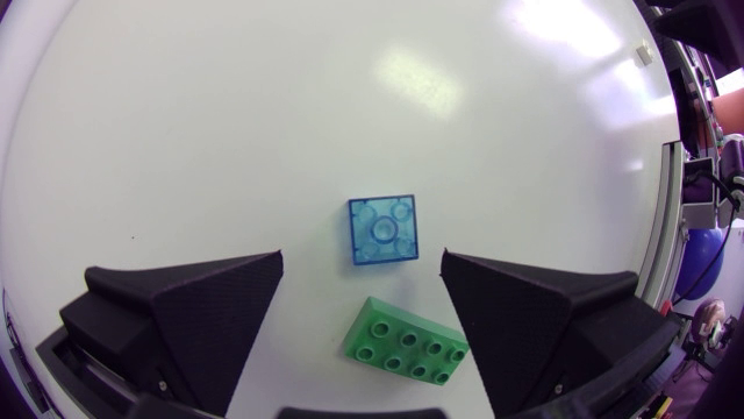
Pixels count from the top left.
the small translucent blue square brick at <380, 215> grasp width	30mm
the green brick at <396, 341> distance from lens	116mm
